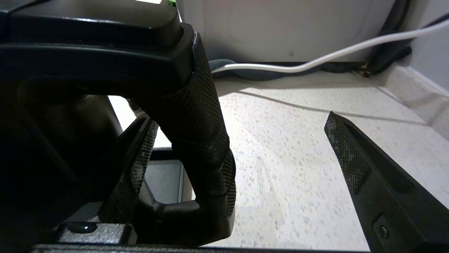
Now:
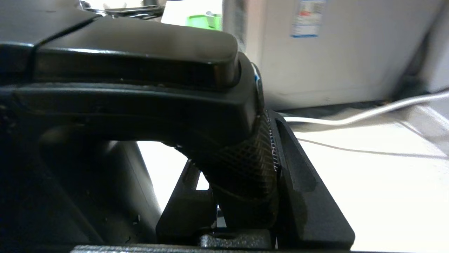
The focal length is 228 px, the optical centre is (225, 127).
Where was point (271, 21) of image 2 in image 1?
out of view
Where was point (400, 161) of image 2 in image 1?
[366, 123]
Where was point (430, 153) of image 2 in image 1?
[405, 118]
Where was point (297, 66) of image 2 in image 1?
[250, 0]
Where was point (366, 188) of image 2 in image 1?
[317, 148]
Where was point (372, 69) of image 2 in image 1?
[344, 16]
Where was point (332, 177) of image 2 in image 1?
[278, 133]
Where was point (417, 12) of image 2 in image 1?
out of view
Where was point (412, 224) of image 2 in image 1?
hidden
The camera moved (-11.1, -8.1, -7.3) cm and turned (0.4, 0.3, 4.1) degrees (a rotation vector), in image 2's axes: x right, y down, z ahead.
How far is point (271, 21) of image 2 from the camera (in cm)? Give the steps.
Match in image 1: out of view, so can't triangulate
Depth by eye ~ 35.4 cm
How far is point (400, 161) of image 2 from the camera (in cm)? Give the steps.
Match in image 1: (366, 123)
Lens distortion: small
Without the rotation = (366, 123) rotated by (-0.4, -0.3, -4.1) degrees = (364, 115)
Shift in y = 115 - 161 = -46 px
Pixels from centre = 115 - 127 = -12 px
Depth = (focal length * move down - pixels from centre * move ahead) / shift = (228 * (-8.1) - (-12) * (-7.3)) / (-46) = (-1846.8 - 87.6) / (-46) = -1934.4 / (-46) = 42.1 cm
